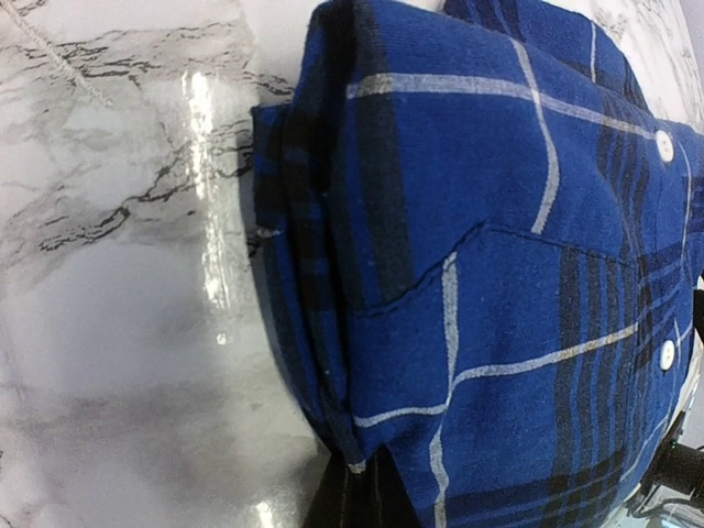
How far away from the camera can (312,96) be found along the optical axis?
63mm

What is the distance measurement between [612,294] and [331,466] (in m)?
0.090

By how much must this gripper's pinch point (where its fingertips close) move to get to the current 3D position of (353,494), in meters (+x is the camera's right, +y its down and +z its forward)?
(-0.002, -0.002, -0.018)

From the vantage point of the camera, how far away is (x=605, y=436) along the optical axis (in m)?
0.099

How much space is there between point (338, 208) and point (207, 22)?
0.055 meters

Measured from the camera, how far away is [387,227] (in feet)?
0.207

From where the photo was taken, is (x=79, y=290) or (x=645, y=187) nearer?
(x=79, y=290)

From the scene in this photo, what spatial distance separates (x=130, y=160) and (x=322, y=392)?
0.065 metres

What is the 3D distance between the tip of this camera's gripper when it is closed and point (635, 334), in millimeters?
97

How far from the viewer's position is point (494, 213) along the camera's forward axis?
0.073 m

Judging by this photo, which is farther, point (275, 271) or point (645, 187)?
point (645, 187)

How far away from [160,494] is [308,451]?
0.136ft

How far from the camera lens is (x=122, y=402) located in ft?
0.220

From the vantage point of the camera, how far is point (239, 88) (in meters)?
0.073

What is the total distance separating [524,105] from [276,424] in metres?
0.094

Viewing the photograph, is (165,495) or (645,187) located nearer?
(165,495)

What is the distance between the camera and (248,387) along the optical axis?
8.1 centimetres

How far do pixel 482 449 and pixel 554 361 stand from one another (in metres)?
0.031

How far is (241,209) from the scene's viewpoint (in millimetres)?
77

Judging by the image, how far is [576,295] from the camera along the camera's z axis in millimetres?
86

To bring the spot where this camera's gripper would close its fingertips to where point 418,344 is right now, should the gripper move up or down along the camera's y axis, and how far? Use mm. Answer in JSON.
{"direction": "up", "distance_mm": 39}

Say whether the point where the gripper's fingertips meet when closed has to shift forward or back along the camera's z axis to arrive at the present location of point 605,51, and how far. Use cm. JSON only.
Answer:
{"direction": "forward", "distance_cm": 2.1}

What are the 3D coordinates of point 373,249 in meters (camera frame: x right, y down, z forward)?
(0.003, -0.004, 0.064)

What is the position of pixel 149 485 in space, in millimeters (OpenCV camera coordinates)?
(-51, 52, 70)

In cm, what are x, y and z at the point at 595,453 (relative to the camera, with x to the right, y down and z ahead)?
(8.0, 6.2, 9.8)
